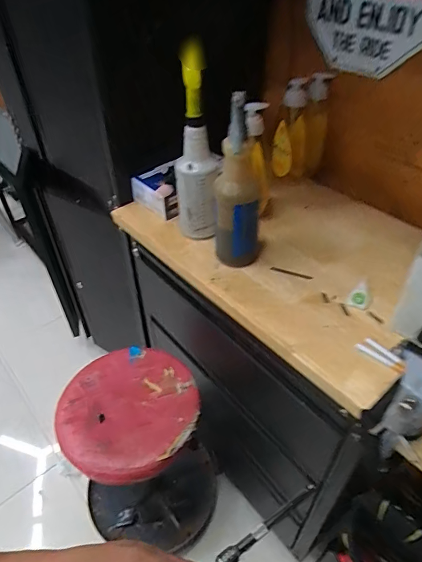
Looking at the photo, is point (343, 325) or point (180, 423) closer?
point (343, 325)

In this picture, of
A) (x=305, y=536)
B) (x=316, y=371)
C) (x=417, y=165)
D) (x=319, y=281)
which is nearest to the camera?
(x=316, y=371)

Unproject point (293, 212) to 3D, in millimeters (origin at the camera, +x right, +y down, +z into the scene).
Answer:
(188, -156, 902)

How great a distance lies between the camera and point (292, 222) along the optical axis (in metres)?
0.876

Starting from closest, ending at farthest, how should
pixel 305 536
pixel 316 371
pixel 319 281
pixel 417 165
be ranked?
pixel 316 371
pixel 319 281
pixel 417 165
pixel 305 536

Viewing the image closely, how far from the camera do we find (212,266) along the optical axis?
0.787 metres

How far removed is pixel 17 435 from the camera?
1854 mm

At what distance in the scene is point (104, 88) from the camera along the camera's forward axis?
2.613ft

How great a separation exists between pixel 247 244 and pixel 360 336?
0.263 meters

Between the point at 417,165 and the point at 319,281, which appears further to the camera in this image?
the point at 417,165

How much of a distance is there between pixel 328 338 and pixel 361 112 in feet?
1.853

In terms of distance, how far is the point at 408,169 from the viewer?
0.883m

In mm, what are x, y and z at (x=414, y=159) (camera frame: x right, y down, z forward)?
(441, -263, 863)

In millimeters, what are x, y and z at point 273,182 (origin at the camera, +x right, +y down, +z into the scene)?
(150, -238, 959)

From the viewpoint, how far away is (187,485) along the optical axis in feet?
4.078

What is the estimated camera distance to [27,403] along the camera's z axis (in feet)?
5.994

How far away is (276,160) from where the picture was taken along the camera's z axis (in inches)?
38.56

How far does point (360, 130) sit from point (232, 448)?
0.991m

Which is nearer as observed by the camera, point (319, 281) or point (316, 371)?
point (316, 371)

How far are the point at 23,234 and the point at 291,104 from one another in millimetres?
2120

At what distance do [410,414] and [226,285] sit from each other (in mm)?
378

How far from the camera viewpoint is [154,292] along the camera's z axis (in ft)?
3.561

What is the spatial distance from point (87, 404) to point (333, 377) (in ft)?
1.910
